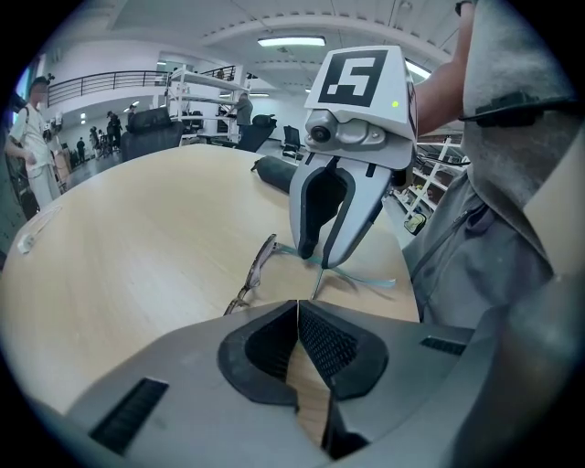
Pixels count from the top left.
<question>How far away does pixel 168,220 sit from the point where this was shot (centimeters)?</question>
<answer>Its depth is about 15.4 cm.</answer>
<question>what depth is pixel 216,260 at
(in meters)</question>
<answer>Somewhere near 0.138 m.</answer>
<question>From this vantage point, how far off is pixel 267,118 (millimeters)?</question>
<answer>Pixel 267,118 sits about 1120 mm away.</answer>
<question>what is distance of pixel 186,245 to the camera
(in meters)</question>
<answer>Roughly 0.137 m.</answer>
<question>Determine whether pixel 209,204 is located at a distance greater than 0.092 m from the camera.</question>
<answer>yes</answer>
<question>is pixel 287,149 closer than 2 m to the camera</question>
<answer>no</answer>
